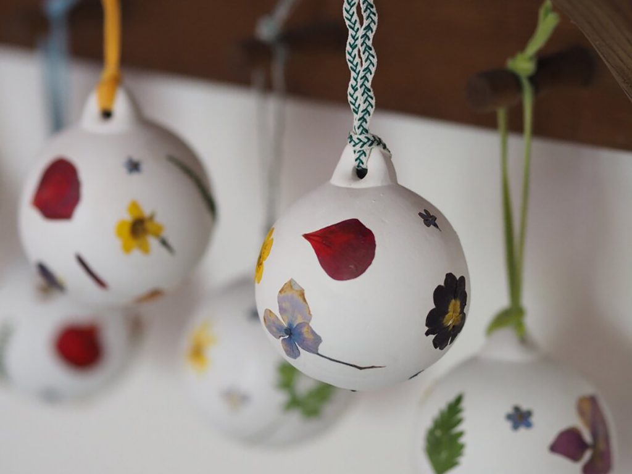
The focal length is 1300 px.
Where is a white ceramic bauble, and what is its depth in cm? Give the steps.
Pixel: (361, 279)
Endpoints: (358, 389), (373, 150)
Size in pixels = sqrt((373 - 358)^2 + (389 - 150)^2) = 239 px
Real size: about 7.8 cm
Distance from the camera = focal length * real size / size in pixels = 1300 * 7.8 / 239 = 42.4 cm
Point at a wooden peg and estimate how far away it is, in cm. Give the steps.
Pixel: (543, 80)
Endpoints: (467, 98), (595, 62)
Size in pixels = sqrt((595 - 467)^2 + (98 - 62)^2) = 133 px
Real size: about 5.1 cm
Distance from the camera = focal length * real size / size in pixels = 1300 * 5.1 / 133 = 49.8 cm
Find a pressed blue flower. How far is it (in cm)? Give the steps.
Pixel: (297, 326)
Endpoints: (278, 295), (358, 369)
Size in pixels = sqrt((358 - 278)^2 + (369 - 295)^2) = 109 px
Real size: about 3.6 cm
Distance from the camera = focal length * real size / size in pixels = 1300 * 3.6 / 109 = 42.9 cm
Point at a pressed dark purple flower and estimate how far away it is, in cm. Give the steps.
Pixel: (447, 311)
Endpoints: (439, 348), (455, 276)
Size in pixels = sqrt((455 - 439)^2 + (348 - 276)^2) = 74 px
Real size: about 2.4 cm
Distance from the camera = focal length * real size / size in pixels = 1300 * 2.4 / 74 = 42.2 cm
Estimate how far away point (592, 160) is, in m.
0.56
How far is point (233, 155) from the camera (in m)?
0.71
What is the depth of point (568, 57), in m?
0.52
